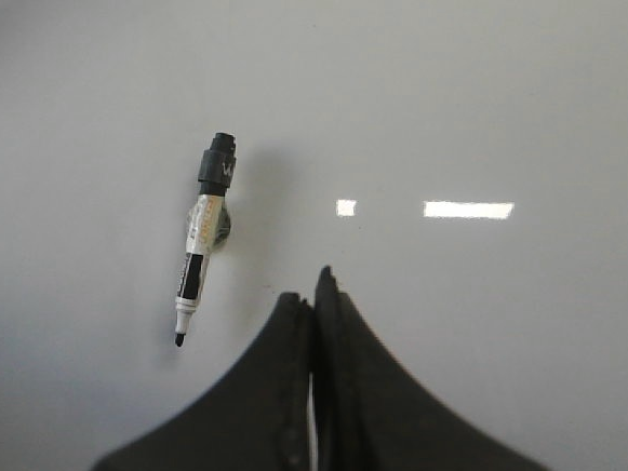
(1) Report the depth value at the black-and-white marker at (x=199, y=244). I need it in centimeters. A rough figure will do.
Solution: ~34 centimeters
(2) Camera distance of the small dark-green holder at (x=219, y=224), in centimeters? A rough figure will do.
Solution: ~35 centimeters
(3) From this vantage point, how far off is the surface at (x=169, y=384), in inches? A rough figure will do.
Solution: ~14 inches
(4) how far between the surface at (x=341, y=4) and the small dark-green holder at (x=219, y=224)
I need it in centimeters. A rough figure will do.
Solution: ~18 centimeters
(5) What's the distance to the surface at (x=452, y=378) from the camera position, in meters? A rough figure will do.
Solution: ~0.36 meters
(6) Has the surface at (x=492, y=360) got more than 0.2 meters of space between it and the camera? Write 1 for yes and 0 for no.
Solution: 1
